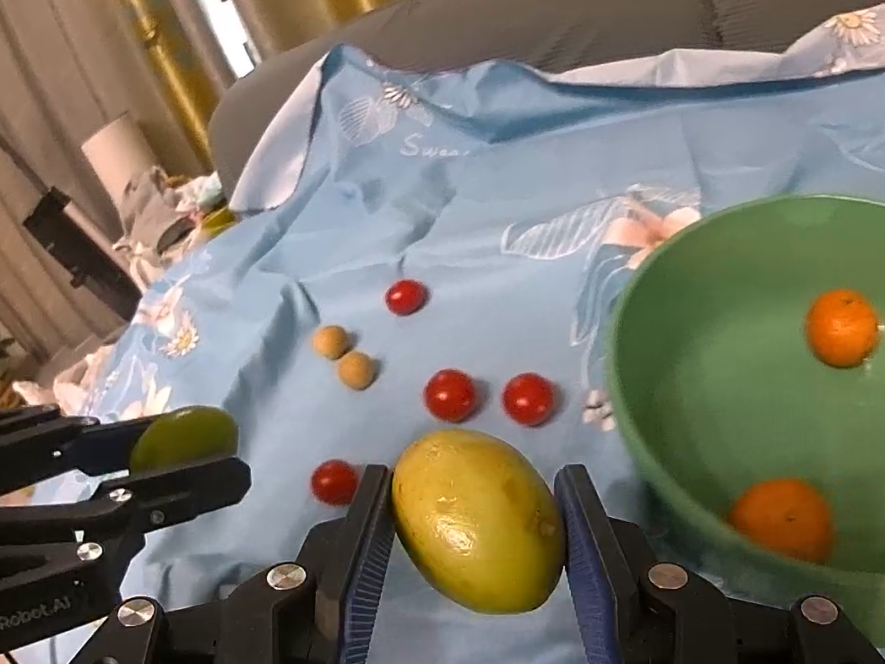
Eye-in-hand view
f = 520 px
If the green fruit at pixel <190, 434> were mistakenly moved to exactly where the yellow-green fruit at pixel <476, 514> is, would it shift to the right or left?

right

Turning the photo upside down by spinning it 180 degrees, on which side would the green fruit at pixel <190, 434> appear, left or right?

right

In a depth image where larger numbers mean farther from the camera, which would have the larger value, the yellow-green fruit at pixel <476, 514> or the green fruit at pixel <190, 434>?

the green fruit

